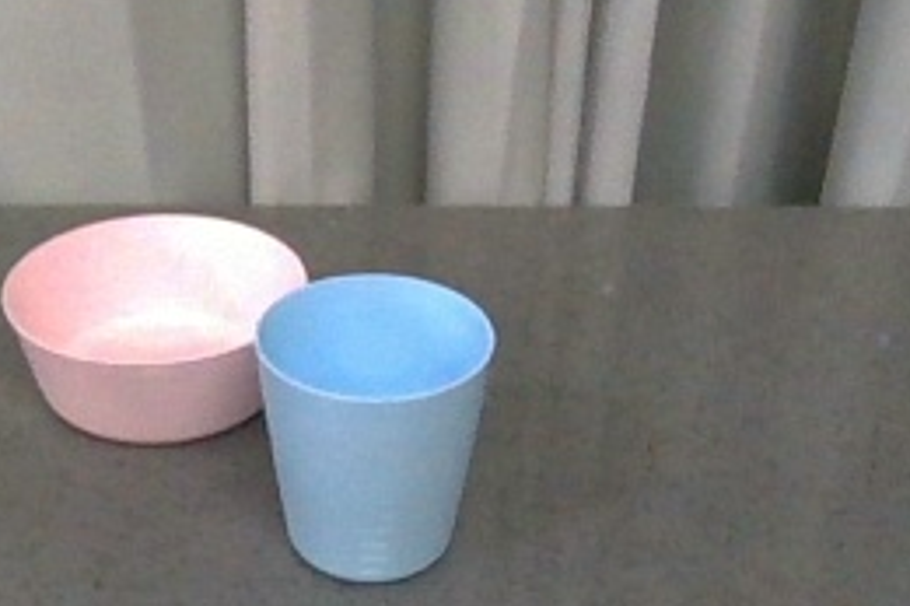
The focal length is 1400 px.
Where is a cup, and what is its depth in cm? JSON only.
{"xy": [372, 359], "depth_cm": 48.5}
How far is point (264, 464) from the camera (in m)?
0.528
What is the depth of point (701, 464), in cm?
52.9
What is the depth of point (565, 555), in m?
0.484
